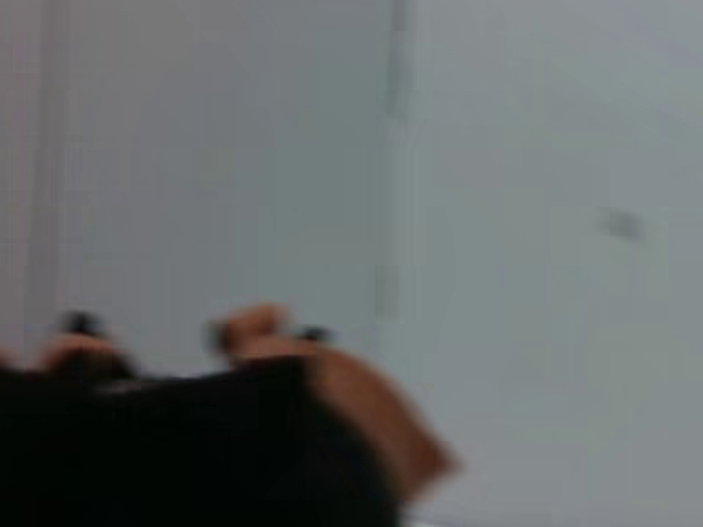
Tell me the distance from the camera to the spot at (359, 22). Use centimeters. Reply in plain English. Approximately 86.2 centimetres.
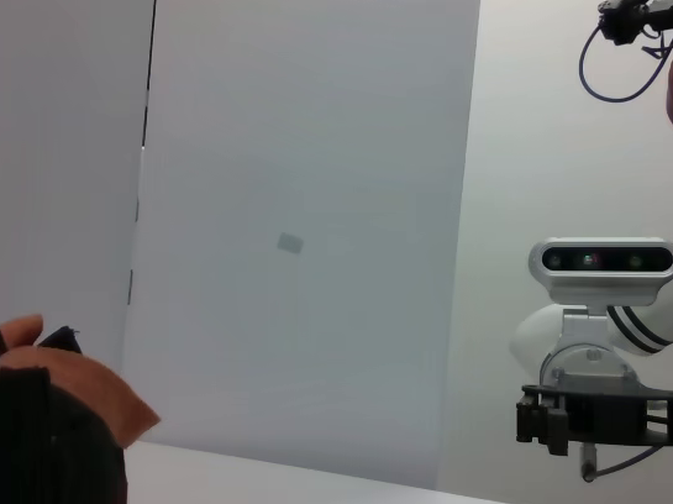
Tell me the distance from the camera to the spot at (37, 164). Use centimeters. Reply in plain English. Approximately 74.1 centimetres.
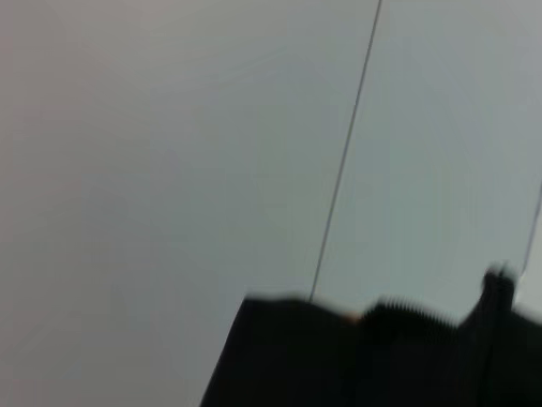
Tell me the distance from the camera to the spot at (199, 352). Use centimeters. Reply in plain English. Approximately 48.6 centimetres.
